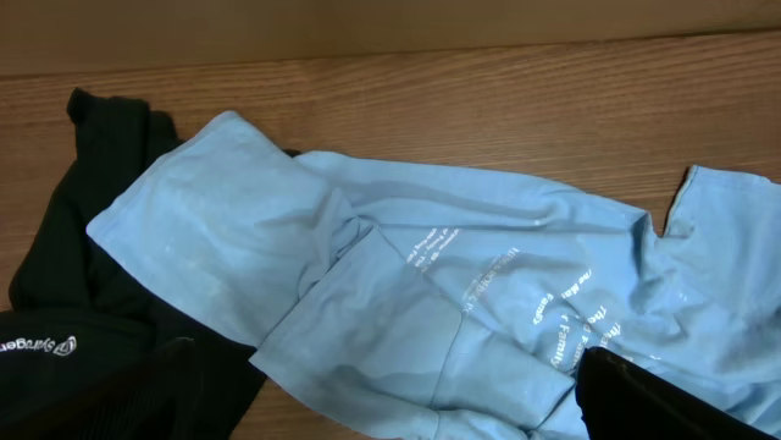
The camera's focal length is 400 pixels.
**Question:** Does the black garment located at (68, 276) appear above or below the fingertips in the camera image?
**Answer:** The black garment located at (68, 276) appears above the fingertips in the camera image.

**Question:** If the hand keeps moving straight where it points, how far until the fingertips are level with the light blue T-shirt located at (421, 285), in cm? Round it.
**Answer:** That'd be 23 centimetres.

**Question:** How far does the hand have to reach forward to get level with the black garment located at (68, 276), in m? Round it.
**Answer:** Roughly 0.21 metres ahead of the tips.

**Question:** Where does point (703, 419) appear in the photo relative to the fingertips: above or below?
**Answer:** Point (703, 419) appears below the fingertips in the photo.

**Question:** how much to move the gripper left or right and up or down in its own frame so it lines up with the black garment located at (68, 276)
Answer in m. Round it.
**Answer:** It's 0.28 metres left and 0.12 metres down in the gripper's frame.

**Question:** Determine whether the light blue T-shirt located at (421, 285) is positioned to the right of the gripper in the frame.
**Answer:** Yes.

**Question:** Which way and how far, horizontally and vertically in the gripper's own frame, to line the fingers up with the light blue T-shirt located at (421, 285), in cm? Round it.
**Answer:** It's 3 centimetres right and 14 centimetres down.

